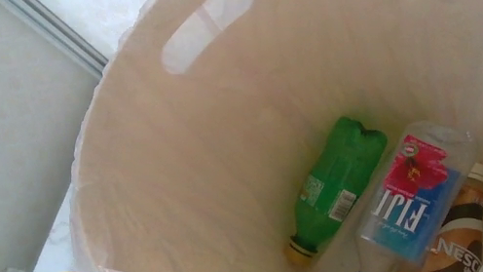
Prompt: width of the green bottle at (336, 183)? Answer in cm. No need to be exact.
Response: approximately 5 cm

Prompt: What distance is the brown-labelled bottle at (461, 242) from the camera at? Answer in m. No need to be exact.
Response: approximately 0.31 m

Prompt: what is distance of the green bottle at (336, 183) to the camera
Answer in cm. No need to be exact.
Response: approximately 38 cm

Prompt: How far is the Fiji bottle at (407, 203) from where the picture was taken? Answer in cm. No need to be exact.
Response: approximately 30 cm

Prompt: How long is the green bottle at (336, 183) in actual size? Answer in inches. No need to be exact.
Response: approximately 6 in

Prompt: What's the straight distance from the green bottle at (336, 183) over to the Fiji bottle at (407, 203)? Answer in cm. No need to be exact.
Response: approximately 9 cm

